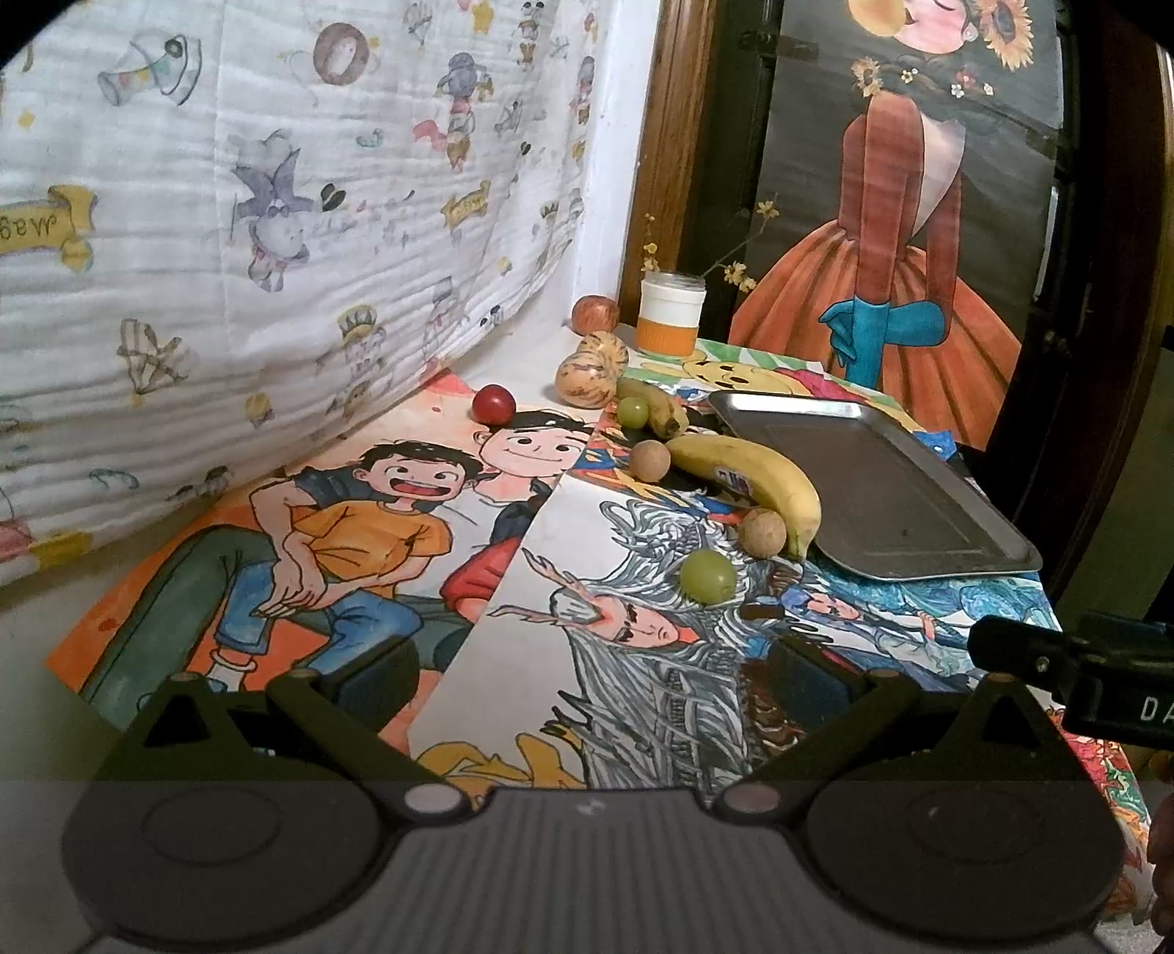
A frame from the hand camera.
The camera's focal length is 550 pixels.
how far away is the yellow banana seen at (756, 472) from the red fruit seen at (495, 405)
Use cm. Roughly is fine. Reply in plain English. My estimate is 19 cm.
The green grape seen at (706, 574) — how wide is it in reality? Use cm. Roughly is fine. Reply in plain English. About 3 cm, judging by the image.
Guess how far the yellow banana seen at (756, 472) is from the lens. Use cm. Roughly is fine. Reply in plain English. Looks like 31 cm.
